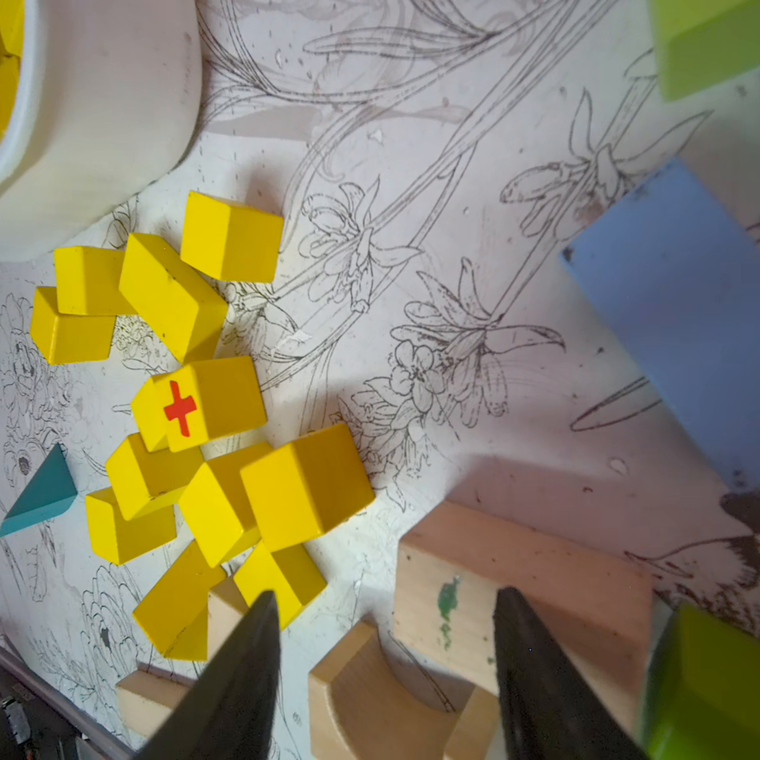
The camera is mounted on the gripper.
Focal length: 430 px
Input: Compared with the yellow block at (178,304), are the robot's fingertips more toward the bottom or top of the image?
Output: bottom
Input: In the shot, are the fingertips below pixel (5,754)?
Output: no
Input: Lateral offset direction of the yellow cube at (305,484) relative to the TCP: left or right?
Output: left
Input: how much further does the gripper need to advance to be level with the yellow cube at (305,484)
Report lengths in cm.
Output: 4.3 centimetres
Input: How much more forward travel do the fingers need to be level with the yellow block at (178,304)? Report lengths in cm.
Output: 11.5 centimetres
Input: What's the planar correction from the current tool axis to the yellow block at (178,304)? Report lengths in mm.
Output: left: 91 millimetres, then up: 29 millimetres
